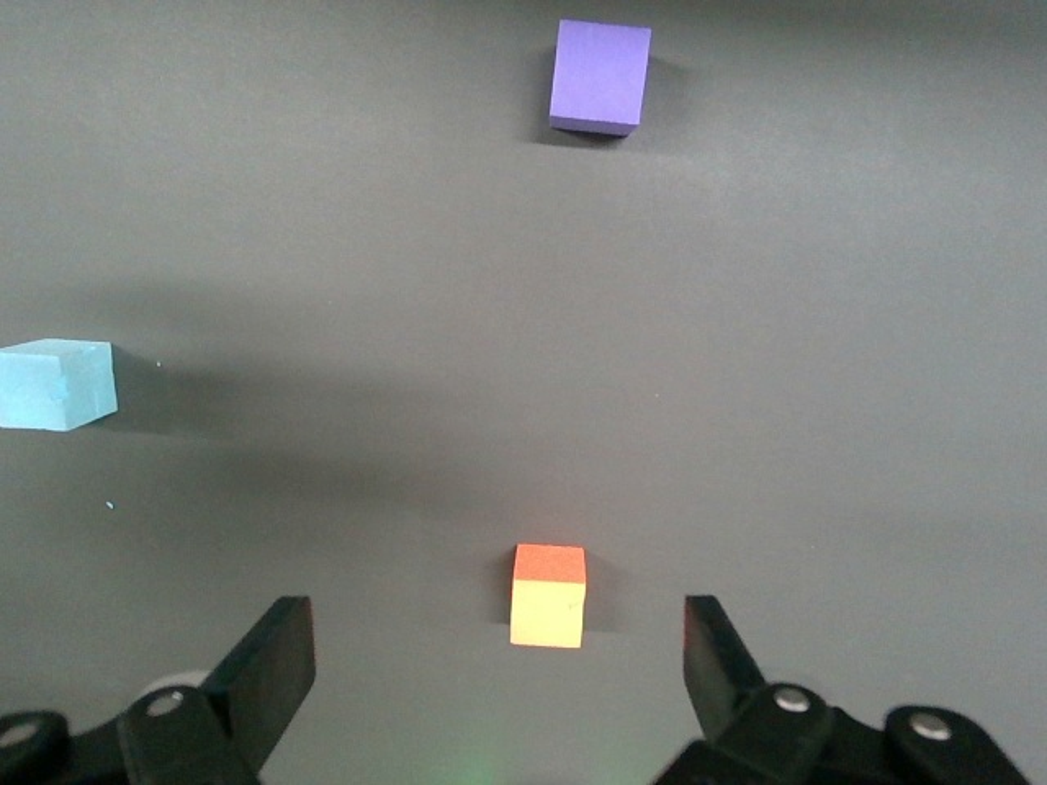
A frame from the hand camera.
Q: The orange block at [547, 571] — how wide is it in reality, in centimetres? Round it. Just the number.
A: 6
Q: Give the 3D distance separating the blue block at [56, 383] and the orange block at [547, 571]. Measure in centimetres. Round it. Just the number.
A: 42
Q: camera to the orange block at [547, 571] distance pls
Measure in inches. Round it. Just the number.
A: 21
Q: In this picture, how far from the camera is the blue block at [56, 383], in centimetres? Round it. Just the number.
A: 49
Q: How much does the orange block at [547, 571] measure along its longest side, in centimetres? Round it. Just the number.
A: 8
